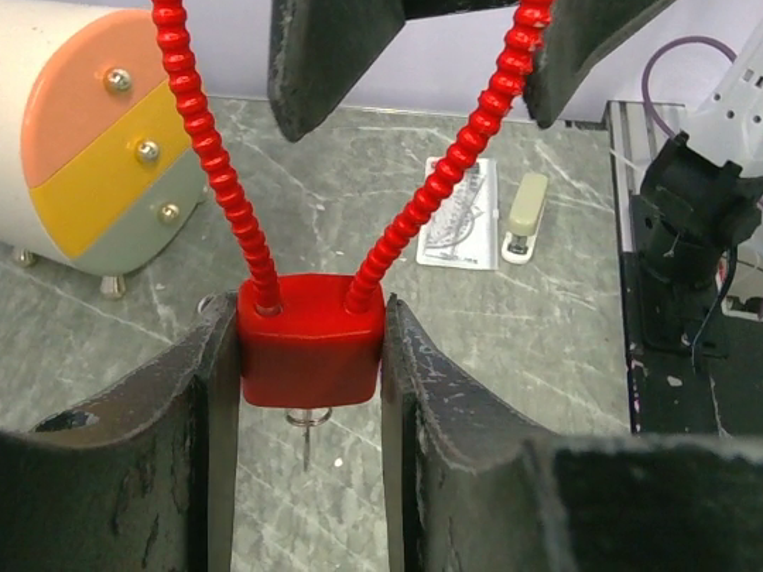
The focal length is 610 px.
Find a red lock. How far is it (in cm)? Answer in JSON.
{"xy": [314, 345], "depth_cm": 13.1}
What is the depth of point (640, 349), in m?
0.532
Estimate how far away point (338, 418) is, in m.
0.511
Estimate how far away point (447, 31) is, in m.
0.778
